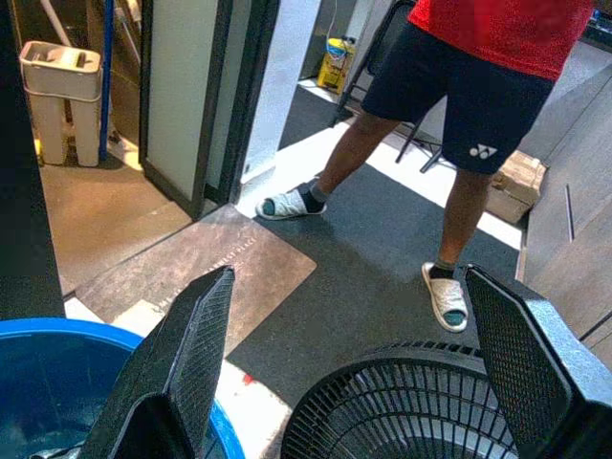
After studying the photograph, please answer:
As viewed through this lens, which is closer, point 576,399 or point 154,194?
point 576,399

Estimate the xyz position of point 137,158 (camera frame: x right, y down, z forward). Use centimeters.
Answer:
(-59.7, -23.6, 134.4)

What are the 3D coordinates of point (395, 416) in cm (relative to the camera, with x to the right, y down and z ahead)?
(7.4, 16.2, 32.5)

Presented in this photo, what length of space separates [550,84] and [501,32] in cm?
16.8

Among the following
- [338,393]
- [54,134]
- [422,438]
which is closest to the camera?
[422,438]

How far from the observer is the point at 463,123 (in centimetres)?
92.8

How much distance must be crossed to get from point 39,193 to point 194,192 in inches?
28.13

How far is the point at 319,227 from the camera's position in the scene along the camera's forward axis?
52.35 inches

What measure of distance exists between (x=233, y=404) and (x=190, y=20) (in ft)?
2.831

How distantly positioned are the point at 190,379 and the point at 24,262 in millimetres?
490

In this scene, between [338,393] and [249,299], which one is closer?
[338,393]

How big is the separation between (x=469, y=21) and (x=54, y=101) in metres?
1.118

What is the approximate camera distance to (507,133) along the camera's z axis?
2.963ft

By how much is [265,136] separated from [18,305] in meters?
0.875

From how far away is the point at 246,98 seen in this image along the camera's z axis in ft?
3.425

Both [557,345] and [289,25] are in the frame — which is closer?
[557,345]

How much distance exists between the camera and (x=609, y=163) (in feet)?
4.089

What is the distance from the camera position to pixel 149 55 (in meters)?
1.055

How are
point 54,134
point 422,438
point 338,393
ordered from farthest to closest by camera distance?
1. point 54,134
2. point 338,393
3. point 422,438

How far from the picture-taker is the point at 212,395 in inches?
3.57

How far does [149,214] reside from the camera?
114.8cm

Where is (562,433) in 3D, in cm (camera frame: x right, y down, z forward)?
(4.7, 3.8, 7.0)

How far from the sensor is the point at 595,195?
120.7 cm
